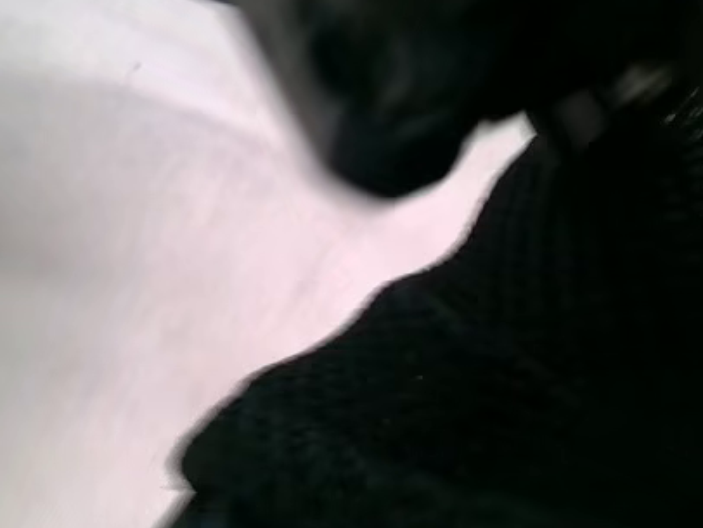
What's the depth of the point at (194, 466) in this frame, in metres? About 0.074 m.
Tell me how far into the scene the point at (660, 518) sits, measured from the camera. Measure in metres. About 0.056 m.
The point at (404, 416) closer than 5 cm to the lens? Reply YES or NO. NO.
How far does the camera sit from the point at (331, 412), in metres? About 0.068 m.
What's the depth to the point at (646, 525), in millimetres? About 56 mm.
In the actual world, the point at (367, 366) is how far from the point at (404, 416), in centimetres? About 0.7 cm.
